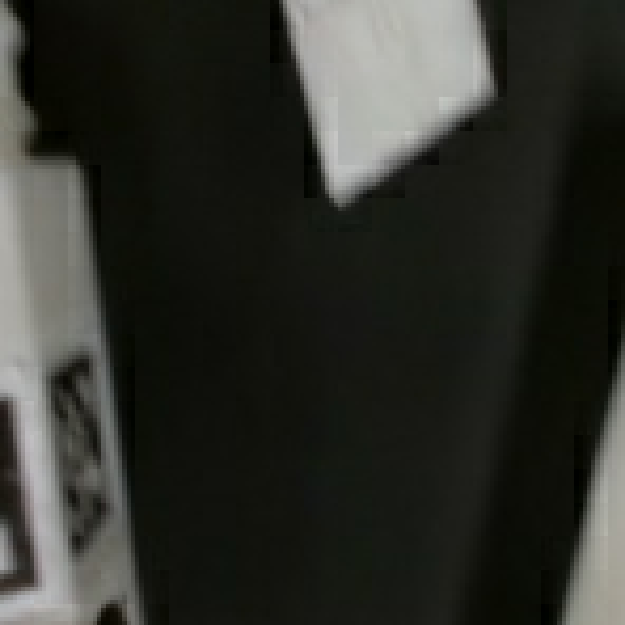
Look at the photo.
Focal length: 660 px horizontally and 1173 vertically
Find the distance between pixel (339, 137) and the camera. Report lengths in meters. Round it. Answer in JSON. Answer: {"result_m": 0.11}
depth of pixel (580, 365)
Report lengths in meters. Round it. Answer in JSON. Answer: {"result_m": 0.14}
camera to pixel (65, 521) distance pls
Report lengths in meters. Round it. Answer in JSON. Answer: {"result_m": 0.13}
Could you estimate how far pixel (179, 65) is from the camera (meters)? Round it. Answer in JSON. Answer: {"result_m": 0.14}
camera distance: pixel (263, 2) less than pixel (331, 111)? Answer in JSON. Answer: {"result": false}
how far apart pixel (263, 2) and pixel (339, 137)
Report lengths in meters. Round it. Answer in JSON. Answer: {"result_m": 0.04}
